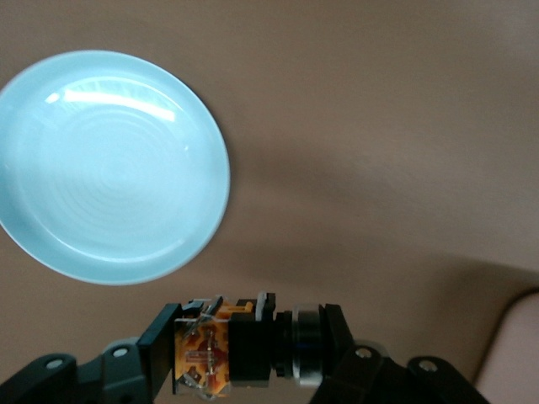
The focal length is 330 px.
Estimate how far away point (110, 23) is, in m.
0.25
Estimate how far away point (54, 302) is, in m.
0.29
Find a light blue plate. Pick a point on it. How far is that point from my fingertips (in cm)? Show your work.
Where the fingertips would meet: pixel (251, 328), depth ≈ 16.4 cm
Light blue plate: pixel (114, 172), depth ≈ 26.5 cm
Ahead = object depth - fingertip depth = 26.5 - 16.4 = 10.1 cm
Right of the fingertips ≈ -11.8 cm
Down from the fingertips ≈ -8.9 cm
Straight-line distance = √(ahead² + right² + down²) = √(10.1² + (-11.8)² + (-8.9)²) = 17.9 cm
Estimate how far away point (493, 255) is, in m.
0.35
